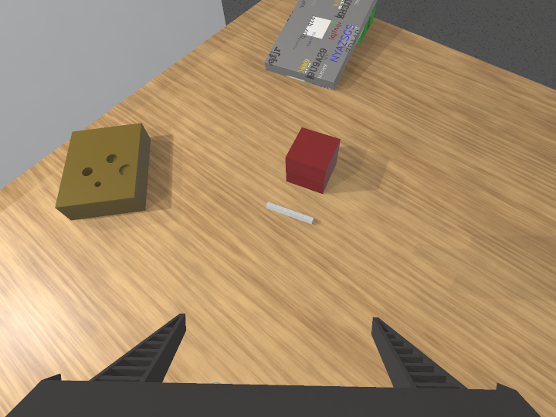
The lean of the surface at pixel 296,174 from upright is 0°.
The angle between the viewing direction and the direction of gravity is 29°.
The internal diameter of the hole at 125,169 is 15 millimetres.
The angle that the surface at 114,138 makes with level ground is 0°.
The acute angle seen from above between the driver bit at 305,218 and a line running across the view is 23°.
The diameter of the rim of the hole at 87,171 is 13 millimetres.
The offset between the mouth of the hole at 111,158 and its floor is 6 millimetres.
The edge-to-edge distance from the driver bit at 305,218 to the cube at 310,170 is 35 millimetres.
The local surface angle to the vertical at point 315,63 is 78°.
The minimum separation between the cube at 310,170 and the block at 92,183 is 169 millimetres.
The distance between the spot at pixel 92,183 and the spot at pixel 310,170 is 245 millimetres.
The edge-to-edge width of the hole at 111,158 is 13 millimetres.
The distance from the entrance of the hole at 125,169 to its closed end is 3 millimetres.
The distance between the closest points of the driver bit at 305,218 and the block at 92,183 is 142 millimetres.
